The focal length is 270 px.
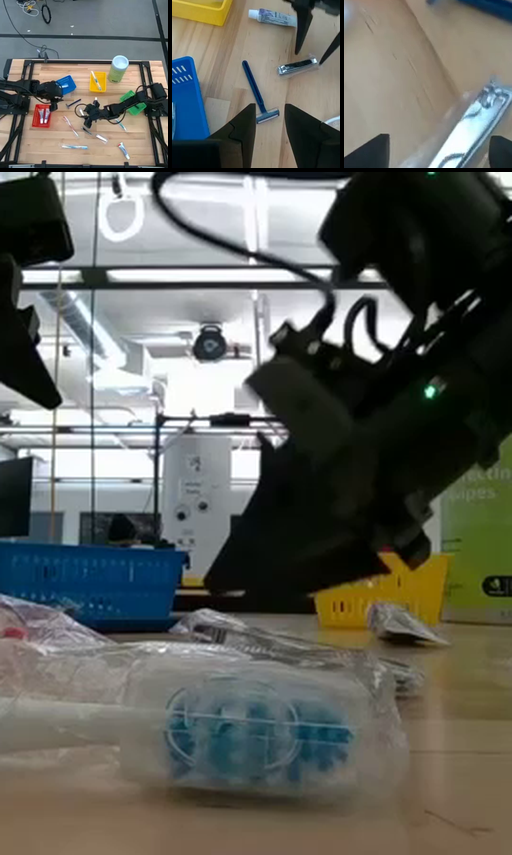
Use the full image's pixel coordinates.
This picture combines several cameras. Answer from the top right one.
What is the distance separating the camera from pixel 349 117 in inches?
5.91

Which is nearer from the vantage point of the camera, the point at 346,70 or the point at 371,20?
the point at 346,70

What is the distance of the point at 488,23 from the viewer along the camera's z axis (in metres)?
0.172

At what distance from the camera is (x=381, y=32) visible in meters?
0.181

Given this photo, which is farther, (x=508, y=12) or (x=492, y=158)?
(x=508, y=12)

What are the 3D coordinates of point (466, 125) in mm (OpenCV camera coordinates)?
(19, 21, 134)

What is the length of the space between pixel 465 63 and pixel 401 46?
4.2 cm

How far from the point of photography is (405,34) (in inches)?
6.99

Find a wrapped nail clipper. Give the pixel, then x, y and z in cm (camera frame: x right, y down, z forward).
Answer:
(457, 151), at (1.4, 3.2, 12.7)

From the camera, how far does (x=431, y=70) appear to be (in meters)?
0.159

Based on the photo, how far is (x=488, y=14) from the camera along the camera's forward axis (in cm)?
17.6

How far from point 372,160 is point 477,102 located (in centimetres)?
7.5

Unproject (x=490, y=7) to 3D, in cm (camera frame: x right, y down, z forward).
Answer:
(3.8, -4.7, 17.1)

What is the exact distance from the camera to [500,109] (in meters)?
0.136

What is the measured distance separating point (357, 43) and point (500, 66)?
9.2 centimetres

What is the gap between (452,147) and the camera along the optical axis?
129 mm

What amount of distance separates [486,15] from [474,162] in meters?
0.095

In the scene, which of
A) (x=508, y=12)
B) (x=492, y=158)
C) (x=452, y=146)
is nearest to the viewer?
(x=492, y=158)
